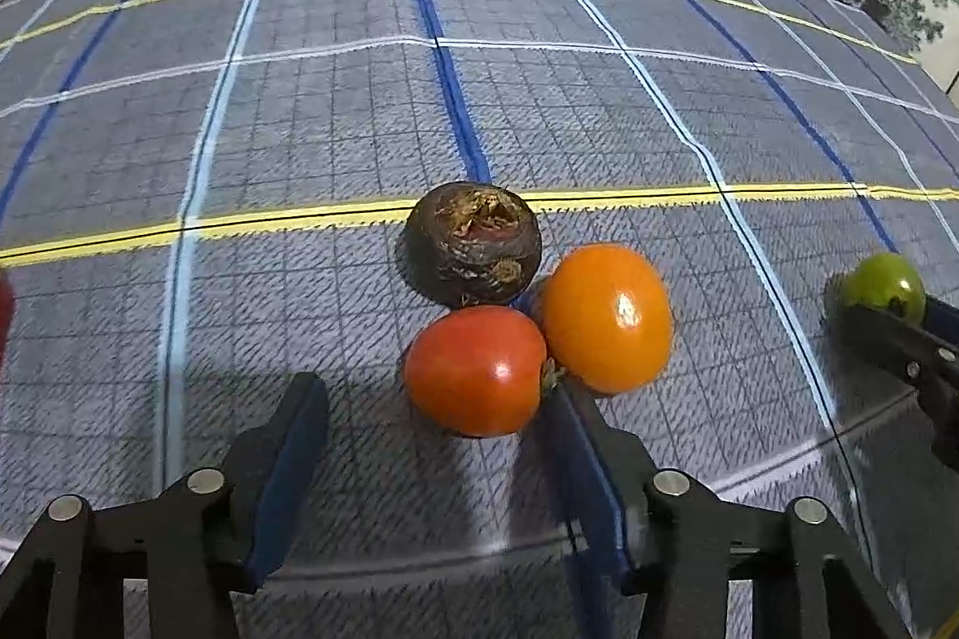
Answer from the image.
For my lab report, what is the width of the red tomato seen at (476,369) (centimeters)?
Close to 3.3 cm.

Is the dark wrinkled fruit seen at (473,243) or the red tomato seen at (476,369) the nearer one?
The red tomato is closer.

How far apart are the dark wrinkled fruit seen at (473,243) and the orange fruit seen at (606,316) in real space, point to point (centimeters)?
3.9 cm or so.

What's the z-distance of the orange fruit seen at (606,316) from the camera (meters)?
Depth: 0.113 m.

